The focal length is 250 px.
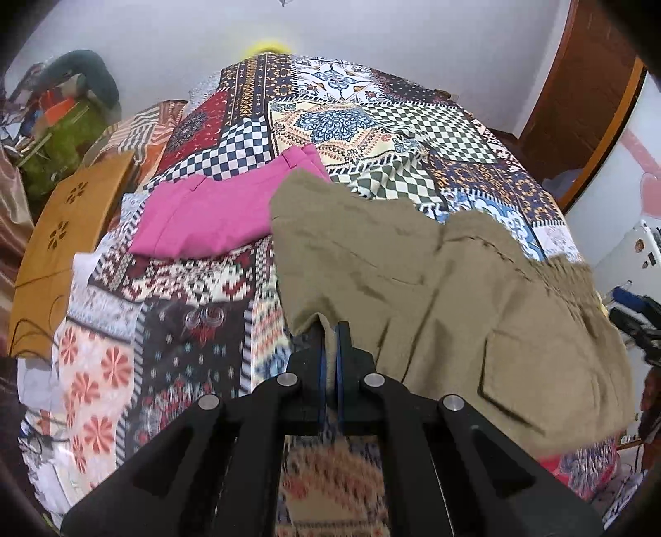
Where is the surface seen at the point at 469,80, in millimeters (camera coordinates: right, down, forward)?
(982, -1322, 1242)

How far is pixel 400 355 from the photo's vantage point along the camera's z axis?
0.385 ft

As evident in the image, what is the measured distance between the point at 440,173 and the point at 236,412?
0.355m

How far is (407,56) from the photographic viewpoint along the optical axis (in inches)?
42.46

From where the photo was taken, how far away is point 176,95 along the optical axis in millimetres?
953

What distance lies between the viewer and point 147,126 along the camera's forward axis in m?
0.557

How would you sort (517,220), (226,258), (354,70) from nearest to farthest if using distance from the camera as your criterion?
(226,258)
(517,220)
(354,70)

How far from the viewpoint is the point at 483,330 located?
0.128 meters

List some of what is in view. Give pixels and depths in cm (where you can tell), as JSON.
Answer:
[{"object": "patchwork bedspread", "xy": [186, 331], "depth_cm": 19.9}, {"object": "wooden board", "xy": [62, 240]}]

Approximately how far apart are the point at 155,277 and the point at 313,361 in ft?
0.746

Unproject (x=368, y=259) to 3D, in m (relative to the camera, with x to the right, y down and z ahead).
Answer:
(0.021, -0.004, 0.144)

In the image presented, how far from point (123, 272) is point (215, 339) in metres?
0.137

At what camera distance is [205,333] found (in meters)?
0.203

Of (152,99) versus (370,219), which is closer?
(370,219)

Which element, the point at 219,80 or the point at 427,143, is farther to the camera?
the point at 219,80

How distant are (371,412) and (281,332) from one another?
0.117 m

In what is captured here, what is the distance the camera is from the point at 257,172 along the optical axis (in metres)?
0.344

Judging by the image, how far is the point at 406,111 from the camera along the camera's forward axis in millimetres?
445
